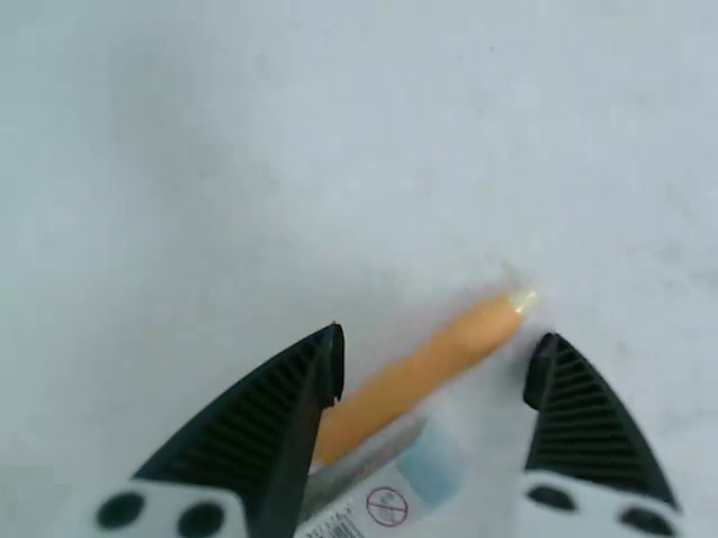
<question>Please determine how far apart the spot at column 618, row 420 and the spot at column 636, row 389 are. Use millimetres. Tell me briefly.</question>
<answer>roughly 39 mm</answer>
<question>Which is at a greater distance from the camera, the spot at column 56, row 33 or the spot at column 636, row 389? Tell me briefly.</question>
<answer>Probably the spot at column 56, row 33.</answer>
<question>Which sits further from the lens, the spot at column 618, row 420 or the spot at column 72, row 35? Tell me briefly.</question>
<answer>I think the spot at column 72, row 35.</answer>
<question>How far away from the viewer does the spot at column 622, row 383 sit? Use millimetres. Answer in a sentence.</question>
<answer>The camera is 125 mm from the spot at column 622, row 383.</answer>
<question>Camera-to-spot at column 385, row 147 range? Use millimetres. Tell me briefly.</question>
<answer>It's about 127 mm away.</answer>
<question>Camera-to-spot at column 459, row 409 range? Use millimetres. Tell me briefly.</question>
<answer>Depth: 139 mm.</answer>
